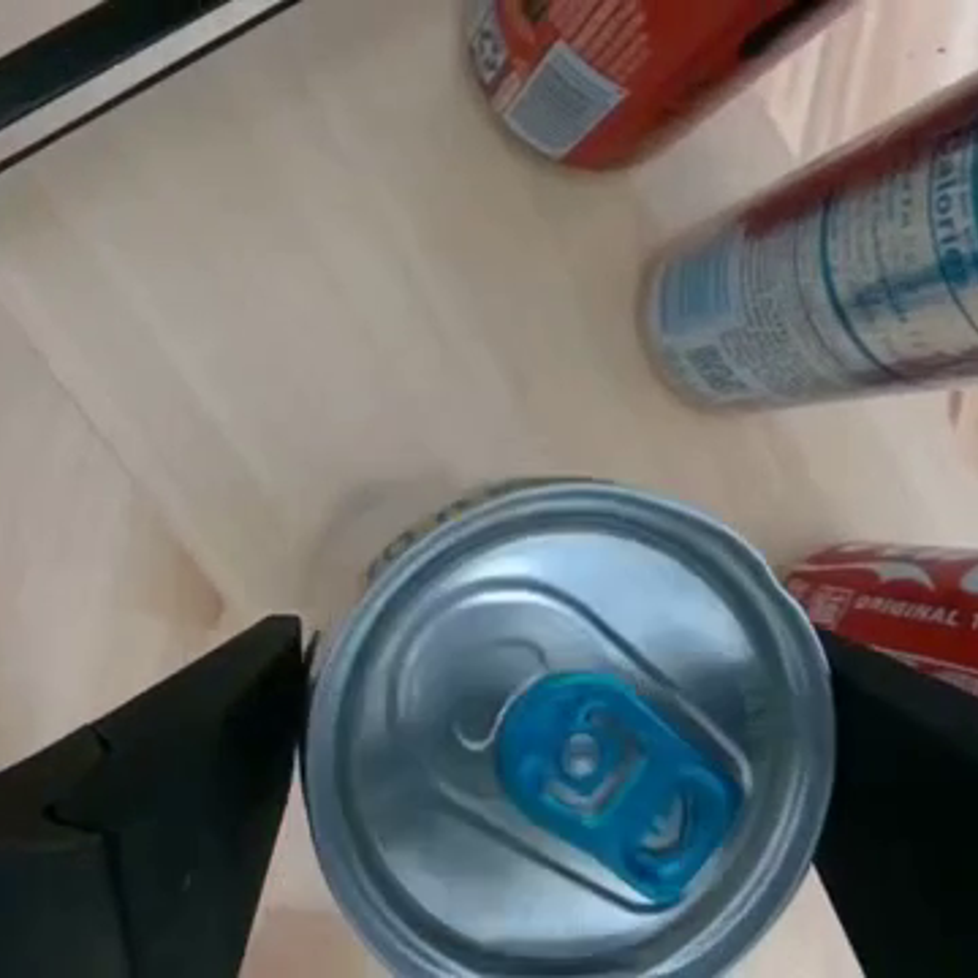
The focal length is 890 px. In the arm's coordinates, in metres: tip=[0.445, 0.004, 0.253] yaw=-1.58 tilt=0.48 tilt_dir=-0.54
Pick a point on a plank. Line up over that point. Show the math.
Plank: pixel (273, 324)
Going straight down, the gripper lands at: (539, 645)
Gap right in the picture: about -0.028 m
Gap up in the picture: about 0.064 m
Picture right, in the arm's axes = (cos(yaw), sin(yaw)) = (cos(-1.58), sin(-1.58)) = (-0.009, -1.000)
Picture up, in the arm's axes = (-sin(yaw), cos(yaw)) = (1.000, -0.009)
Move = gap right * picture right + gap up * picture up = -0.028 * (-0.009, -1.000) + 0.064 * (1.000, -0.009) = (0.064, 0.027) m
Target = tip + move = (0.445, 0.004) + (0.064, 0.027) = (0.509, 0.031) m
Length of the move = sqrt(0.064^2 + 0.027^2) = 0.069 m
Lined up already (within 0.02 m)? 0.069 >= 0.02, so no
